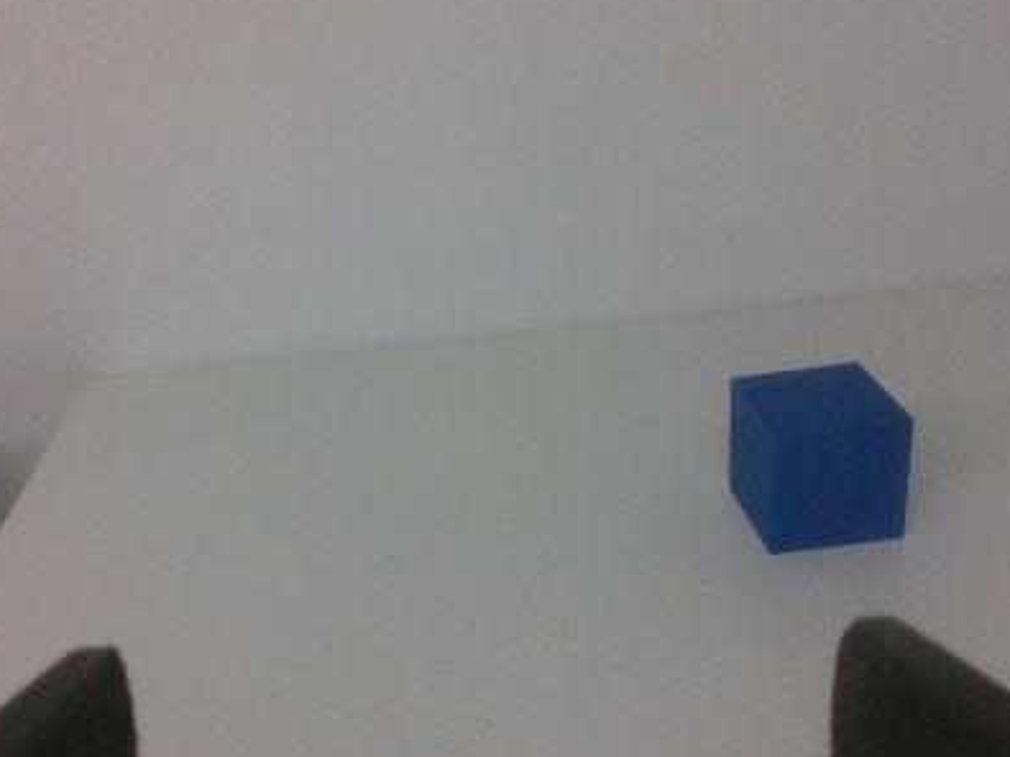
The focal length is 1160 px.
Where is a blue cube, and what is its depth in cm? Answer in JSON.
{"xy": [822, 425], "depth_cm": 42.0}
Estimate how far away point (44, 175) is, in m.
0.607
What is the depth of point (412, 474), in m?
0.528
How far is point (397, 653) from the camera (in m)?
0.413
